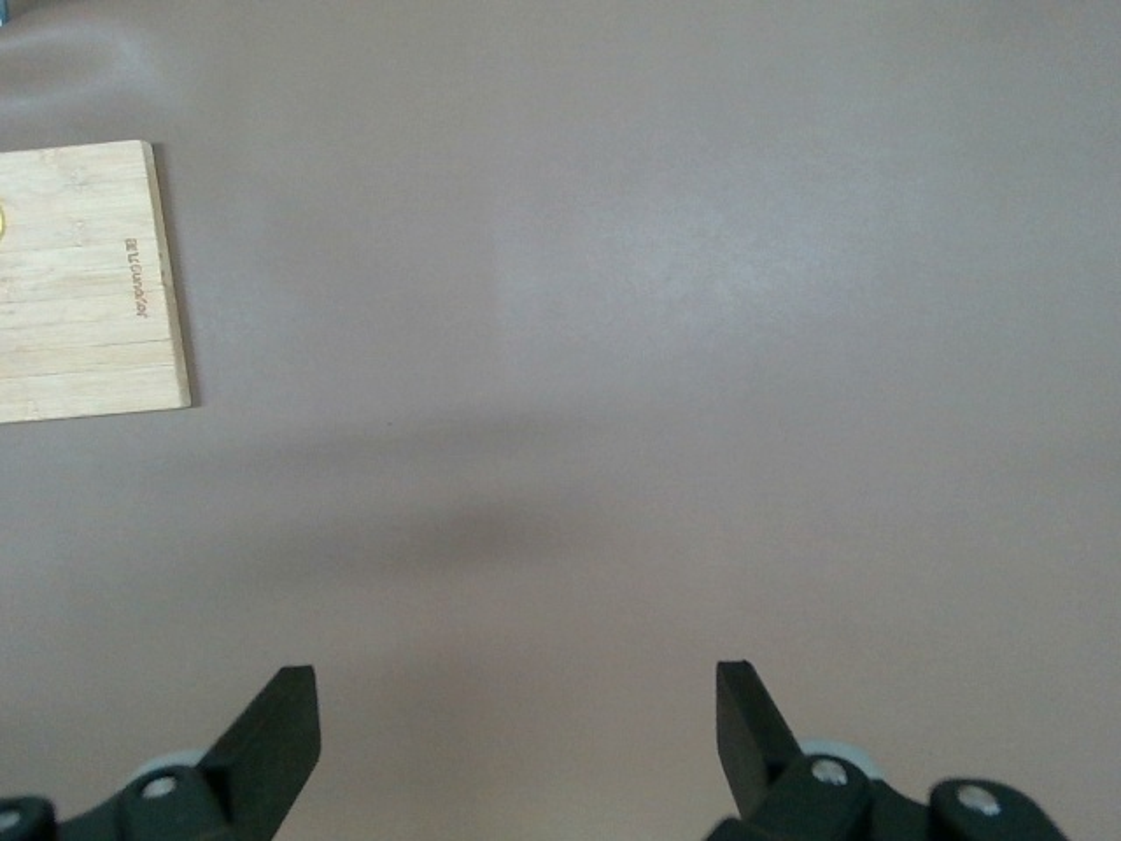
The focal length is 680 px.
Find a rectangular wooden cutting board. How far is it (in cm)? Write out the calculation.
Position in the image: (91, 342)
Endpoints: (72, 148), (95, 413)
Apparent size = √((95 − 72)² + (413 − 148)²) = 266 px
Physical size ≈ 23.5 cm
Distance from the camera = focal length × physical size / apparent size = 680 × 23.5 / 266 = 60.1 cm
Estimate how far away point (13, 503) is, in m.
0.655
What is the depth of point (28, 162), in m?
0.592
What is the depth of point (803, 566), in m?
0.625
